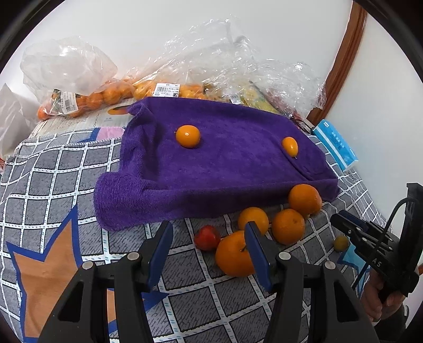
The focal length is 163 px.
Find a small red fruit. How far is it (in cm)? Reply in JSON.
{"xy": [207, 237], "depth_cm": 13.5}
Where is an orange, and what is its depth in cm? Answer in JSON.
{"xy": [234, 254], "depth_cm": 11.8}
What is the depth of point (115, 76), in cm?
28.3
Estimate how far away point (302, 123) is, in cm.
40.3
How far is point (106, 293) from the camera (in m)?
0.06
